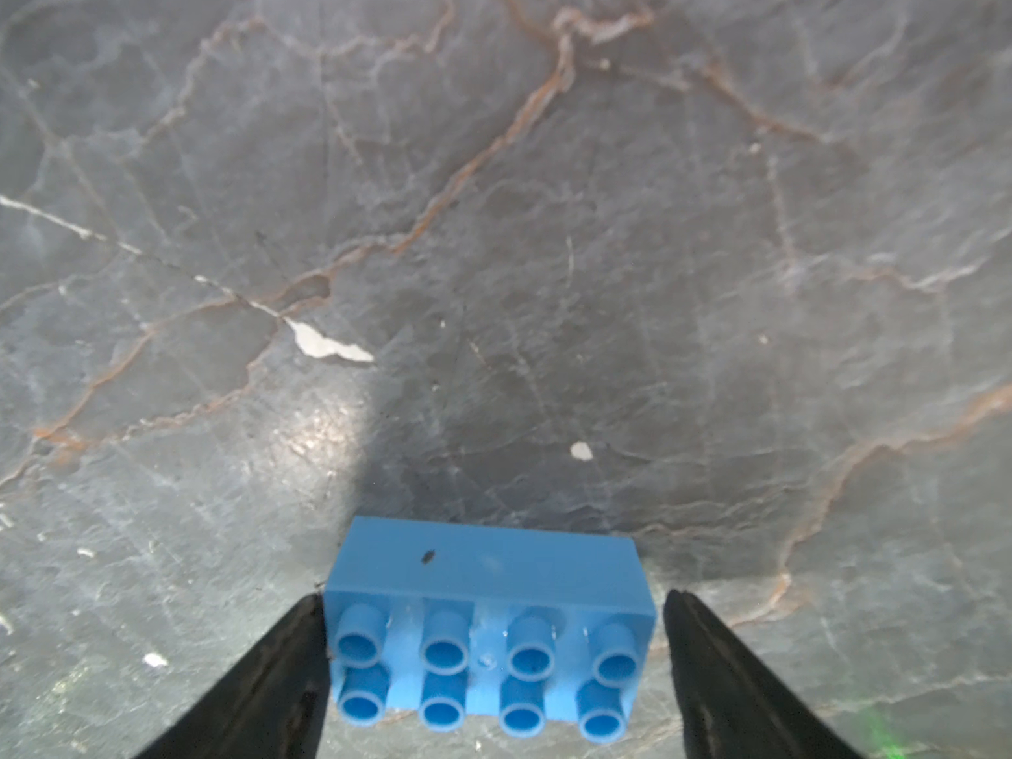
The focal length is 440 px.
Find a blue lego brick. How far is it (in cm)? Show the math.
Location: (476, 619)
Edge pixels: (326, 618), (647, 643)
Span in the image = √((647 - 326)² + (643 - 618)²) = 322 px
Physical span ≈ 6.2 cm
Depth = focal length × physical span / span in the image = 440 × 6.2 / 322 = 8.5 cm
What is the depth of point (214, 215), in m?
0.076
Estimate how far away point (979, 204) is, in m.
0.073
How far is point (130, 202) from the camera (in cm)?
7.5
